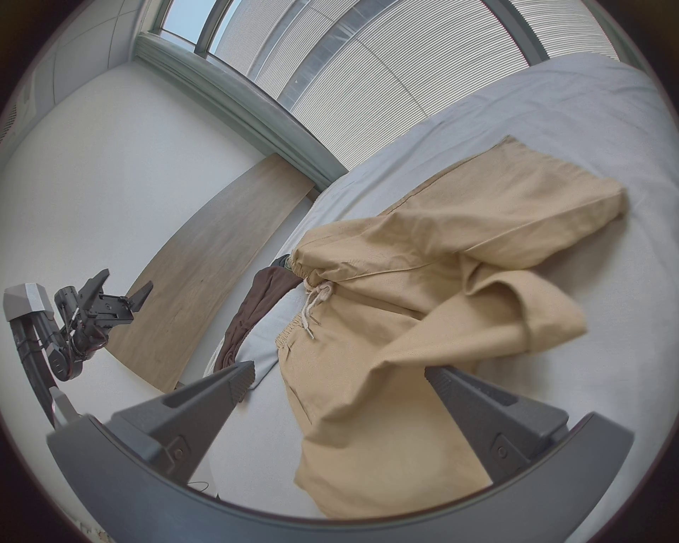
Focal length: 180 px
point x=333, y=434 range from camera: 5.3 inches
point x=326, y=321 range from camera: 9.8 inches
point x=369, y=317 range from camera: 7.1 inches
